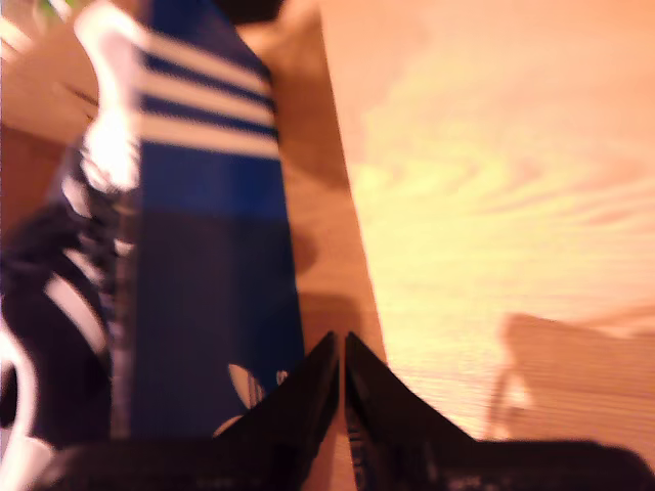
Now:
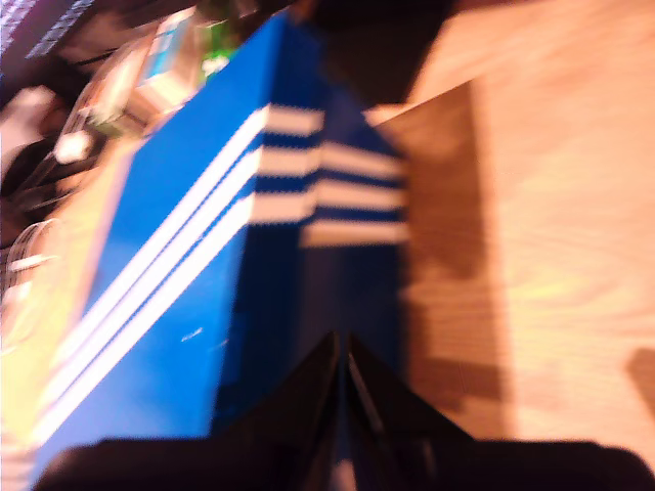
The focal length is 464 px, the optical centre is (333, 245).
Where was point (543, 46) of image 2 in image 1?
out of view
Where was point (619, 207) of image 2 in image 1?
[486, 96]
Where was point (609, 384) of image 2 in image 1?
[487, 261]
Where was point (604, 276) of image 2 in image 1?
[476, 163]
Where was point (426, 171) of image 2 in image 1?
[300, 86]
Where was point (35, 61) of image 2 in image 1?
out of view
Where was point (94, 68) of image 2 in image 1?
out of view
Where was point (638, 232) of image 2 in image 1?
[503, 118]
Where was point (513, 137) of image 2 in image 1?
[383, 42]
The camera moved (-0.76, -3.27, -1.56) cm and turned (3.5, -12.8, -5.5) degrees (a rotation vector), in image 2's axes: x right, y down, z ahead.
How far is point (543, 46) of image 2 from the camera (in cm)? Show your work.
Match in image 1: out of view, so can't triangulate
Estimated depth ≈ 30.8 cm
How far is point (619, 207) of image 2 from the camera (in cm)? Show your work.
Match in image 1: (486, 96)
Lens distortion: small
Without the rotation = (486, 96) rotated by (-3.5, 12.8, 5.5) degrees = (622, 134)
Shift in y = 134 - 207 = -73 px
Pixels from centre = 134 - 245 = -111 px
Depth = (focal length * move down - pixels from centre * move ahead) / shift = (464 * (-3.27) - (-111) * (-1.56)) / (-73) = (-1517.28 - 173.16) / (-73) = -1690.44 / (-73) = 23.2 cm
